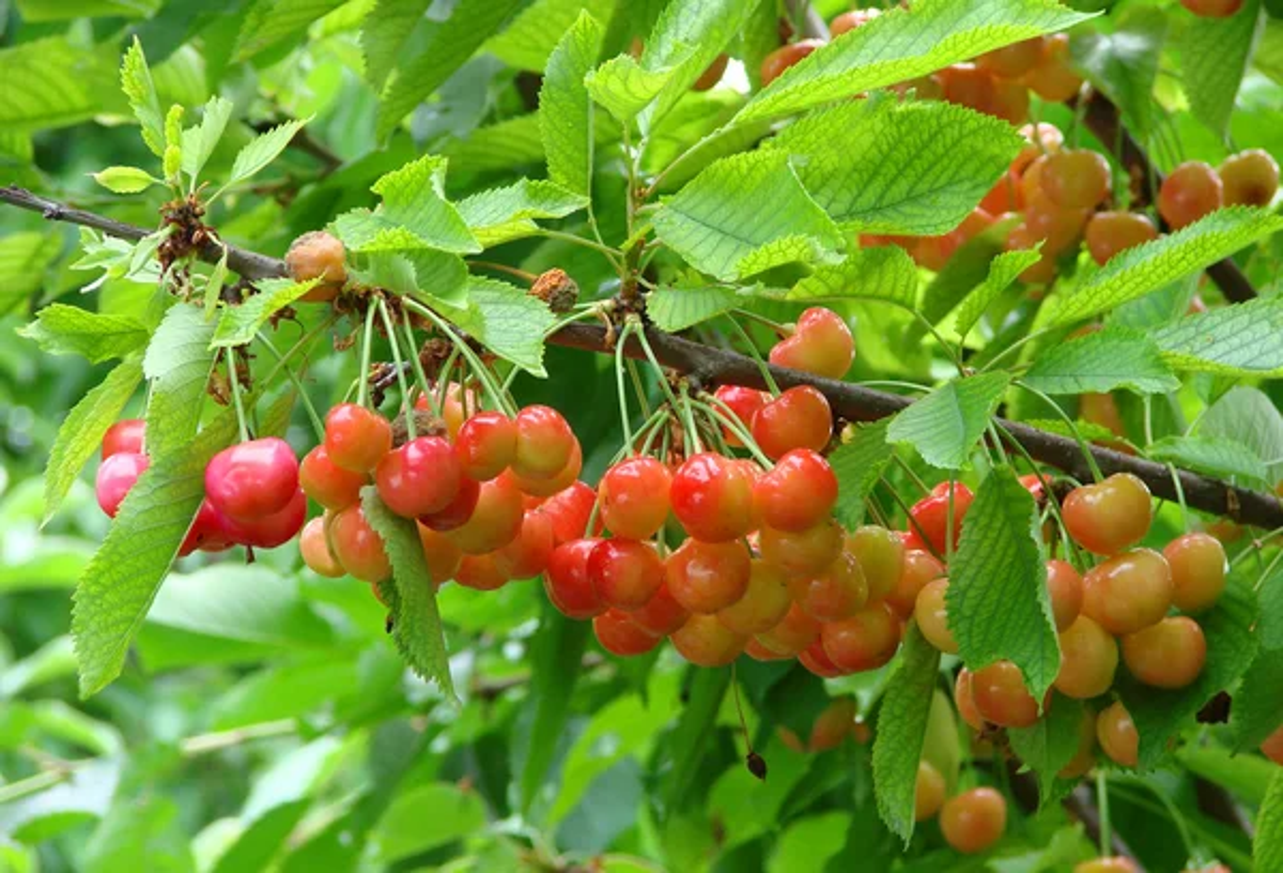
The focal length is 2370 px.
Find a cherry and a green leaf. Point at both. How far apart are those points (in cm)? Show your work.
Cherry: pixel (1108, 514), depth: about 57.6 cm
Green leaf: pixel (140, 553), depth: about 53.0 cm
Offset in the image plane: about 22.5 cm
Depth offset = 57.6 - 53.0 = 4.6 cm
Distance = sqrt(offset in the image plane^2 + depth offset^2) = sqrt(22.5^2 + 4.6^2) = 23.0 cm
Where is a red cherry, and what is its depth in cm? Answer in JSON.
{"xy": [636, 497], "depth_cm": 55.6}
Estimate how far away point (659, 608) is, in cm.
57.6
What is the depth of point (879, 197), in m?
0.54
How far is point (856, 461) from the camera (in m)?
0.56
